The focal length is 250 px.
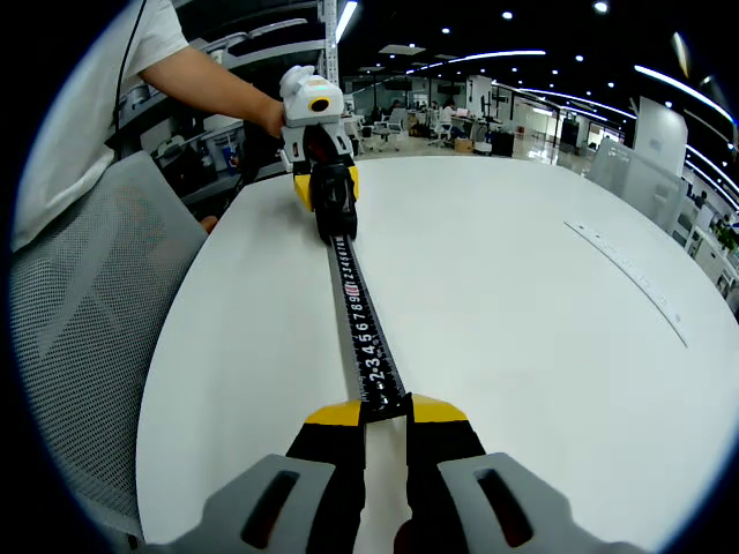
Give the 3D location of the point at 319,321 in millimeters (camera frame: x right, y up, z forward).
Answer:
(-49, -29, 190)

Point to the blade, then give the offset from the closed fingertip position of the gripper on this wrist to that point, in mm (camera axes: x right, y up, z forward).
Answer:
[356,315], offset (-21, 40, 48)

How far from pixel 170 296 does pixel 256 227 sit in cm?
16.4

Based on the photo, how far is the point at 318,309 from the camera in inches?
7.83

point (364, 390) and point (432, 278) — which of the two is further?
point (432, 278)

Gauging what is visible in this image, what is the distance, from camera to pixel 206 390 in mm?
137

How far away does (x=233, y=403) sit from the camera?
0.133m

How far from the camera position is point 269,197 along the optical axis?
427mm

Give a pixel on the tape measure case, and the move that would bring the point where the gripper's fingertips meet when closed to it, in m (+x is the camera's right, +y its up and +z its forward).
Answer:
(336, 196), offset (-0.050, 0.155, 0.118)

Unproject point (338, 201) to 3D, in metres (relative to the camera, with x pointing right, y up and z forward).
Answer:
(-0.044, 0.088, 0.245)

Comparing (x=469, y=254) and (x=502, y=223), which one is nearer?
(x=469, y=254)

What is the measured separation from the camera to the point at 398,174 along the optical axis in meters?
0.479

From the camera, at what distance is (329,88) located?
233 mm

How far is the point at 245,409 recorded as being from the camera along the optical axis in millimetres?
131

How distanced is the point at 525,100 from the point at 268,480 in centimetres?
640.6

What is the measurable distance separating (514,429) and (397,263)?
0.180 meters

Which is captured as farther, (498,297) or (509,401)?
(498,297)

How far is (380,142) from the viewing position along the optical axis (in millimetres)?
4245

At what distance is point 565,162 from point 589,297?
18.528 ft
